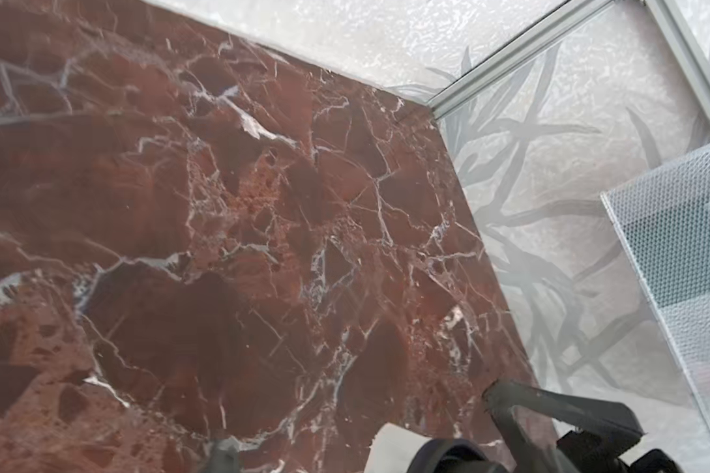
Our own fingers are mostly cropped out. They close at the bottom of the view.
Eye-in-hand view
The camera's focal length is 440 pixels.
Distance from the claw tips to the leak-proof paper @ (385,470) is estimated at 6.9 centimetres.
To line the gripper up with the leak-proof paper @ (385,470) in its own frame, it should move 0.1 centimetres right and 5.6 centimetres down.
